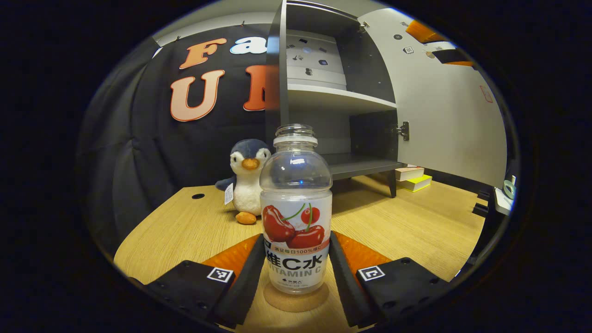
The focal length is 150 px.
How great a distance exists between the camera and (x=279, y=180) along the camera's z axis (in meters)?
0.111

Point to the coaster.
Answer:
(296,299)

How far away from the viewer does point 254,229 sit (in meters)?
0.321

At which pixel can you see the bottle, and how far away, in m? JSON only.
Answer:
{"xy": [296, 217], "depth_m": 0.103}

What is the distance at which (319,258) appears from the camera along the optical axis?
0.110 m

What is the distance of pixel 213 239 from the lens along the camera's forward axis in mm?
261

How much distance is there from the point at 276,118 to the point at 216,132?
0.440m

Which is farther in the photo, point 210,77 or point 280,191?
point 210,77

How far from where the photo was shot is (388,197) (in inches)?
16.21

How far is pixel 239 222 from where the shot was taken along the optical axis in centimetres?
34.2

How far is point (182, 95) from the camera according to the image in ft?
1.588

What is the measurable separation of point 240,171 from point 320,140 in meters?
0.348

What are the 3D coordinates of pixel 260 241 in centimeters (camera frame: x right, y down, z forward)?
(-3.4, 7.9, 12.5)

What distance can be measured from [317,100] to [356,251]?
0.355 m

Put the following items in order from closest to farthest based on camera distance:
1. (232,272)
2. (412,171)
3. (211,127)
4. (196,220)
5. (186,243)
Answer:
(232,272)
(186,243)
(196,220)
(412,171)
(211,127)

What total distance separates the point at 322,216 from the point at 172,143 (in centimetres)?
78.1

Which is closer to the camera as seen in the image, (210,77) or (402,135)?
(402,135)

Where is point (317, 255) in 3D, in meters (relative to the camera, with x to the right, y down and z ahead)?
(0.020, 0.087, 0.108)

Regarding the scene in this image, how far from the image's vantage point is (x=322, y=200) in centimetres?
10.9
